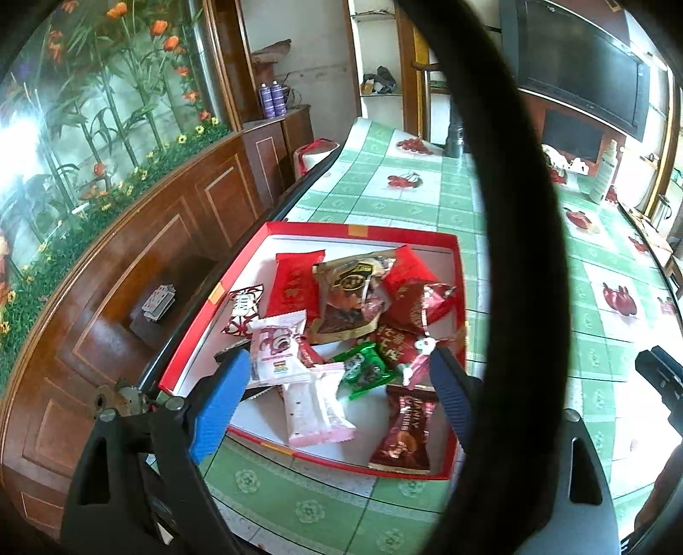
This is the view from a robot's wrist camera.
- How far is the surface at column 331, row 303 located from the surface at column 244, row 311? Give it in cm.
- 9.1 cm
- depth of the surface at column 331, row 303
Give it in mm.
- 237 mm
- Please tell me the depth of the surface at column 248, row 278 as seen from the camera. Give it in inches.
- 12.5 in
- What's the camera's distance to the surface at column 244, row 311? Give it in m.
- 0.254 m
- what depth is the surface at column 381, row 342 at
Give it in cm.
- 22.2 cm
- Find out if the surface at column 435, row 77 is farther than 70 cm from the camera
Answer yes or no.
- yes
